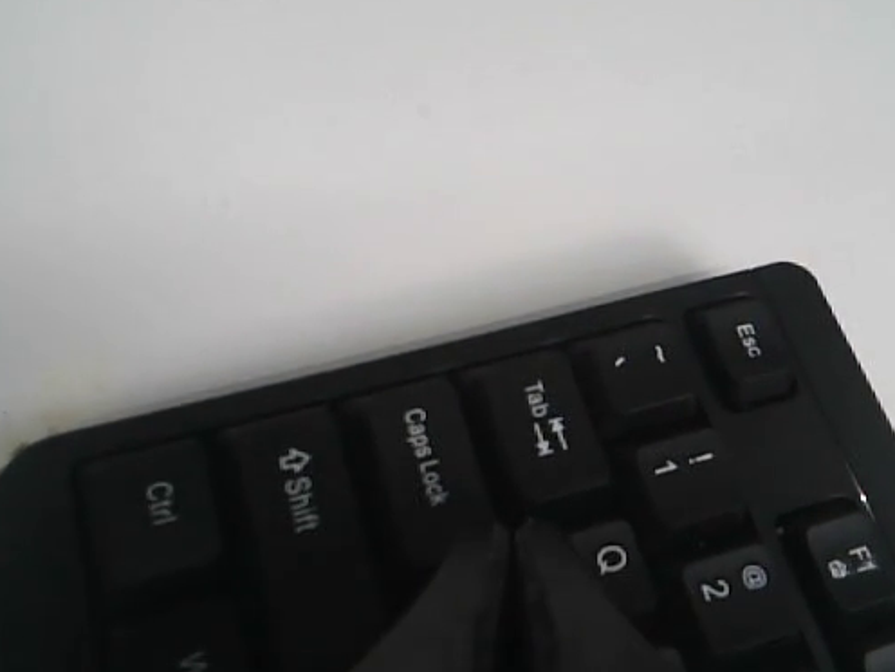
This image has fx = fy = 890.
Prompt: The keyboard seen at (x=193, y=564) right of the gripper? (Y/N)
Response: N.

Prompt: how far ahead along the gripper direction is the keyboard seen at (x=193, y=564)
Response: Approx. 0.006 metres.

